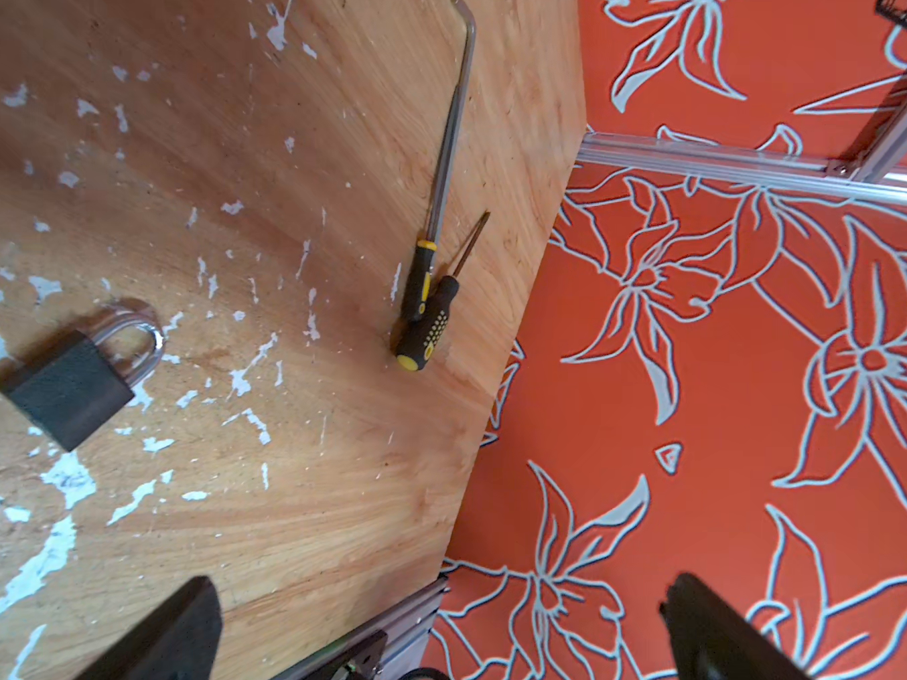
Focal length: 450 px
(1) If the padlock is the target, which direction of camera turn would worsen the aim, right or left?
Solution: Right.
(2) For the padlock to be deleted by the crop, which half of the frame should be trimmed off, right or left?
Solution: Left.
